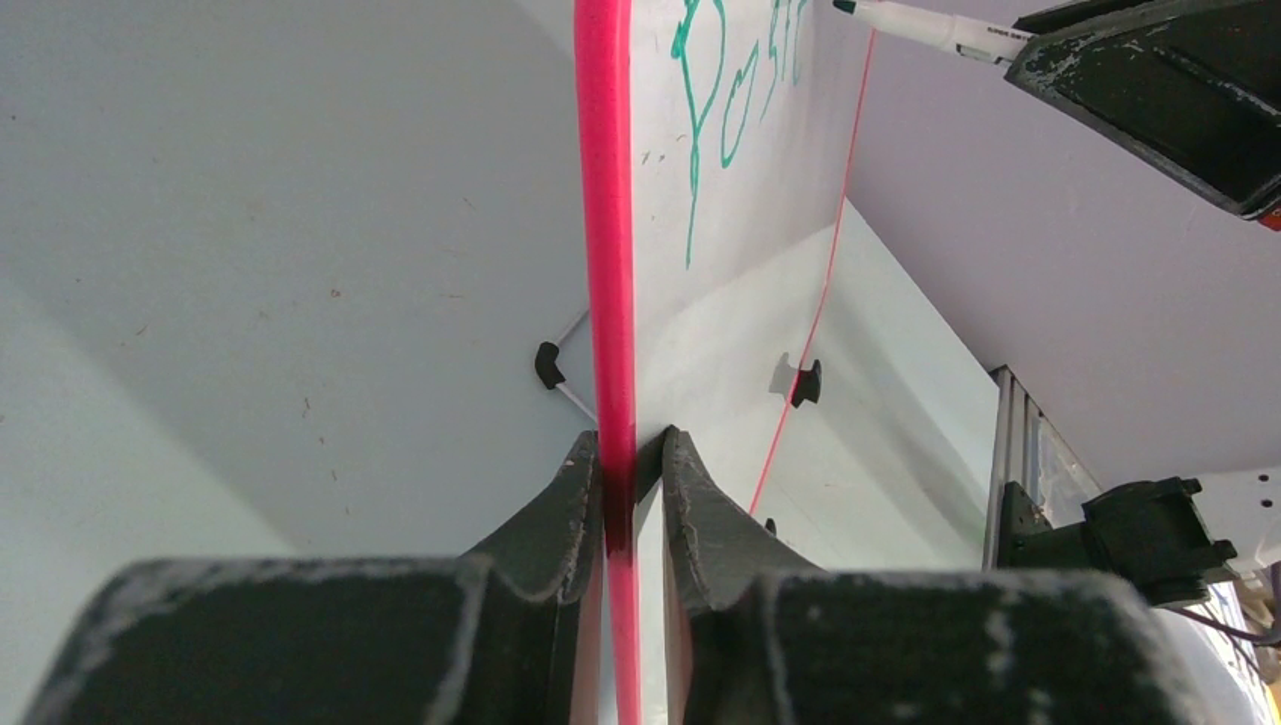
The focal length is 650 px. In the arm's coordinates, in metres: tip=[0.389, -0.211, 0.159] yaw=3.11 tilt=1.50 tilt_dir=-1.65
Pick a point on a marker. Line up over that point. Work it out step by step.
Marker: pixel (985, 41)
Spot straight below the gripper: (408, 600)
Error right in the picture ≈ 0.068 m
Error up in the picture ≈ 0.121 m
Picture right, in the arm's axes = (cos(yaw), sin(yaw)) = (cos(3.11), sin(3.11)) = (-1.000, 0.032)
Picture up, in the arm's axes = (-sin(yaw), cos(yaw)) = (-0.032, -1.000)
Move = error right × picture right + error up × picture up = 0.068 × (-1.000, 0.032) + 0.121 × (-0.032, -1.000) = (-0.072, -0.119) m
Target = tip + move = (0.389, -0.211) + (-0.072, -0.119) = (0.317, -0.330) m
Distance to move = √((-0.072)² + (-0.119)²) = 0.139 m
Already lined up (within 0.02 m)? 0.139 ≥ 0.02, so no
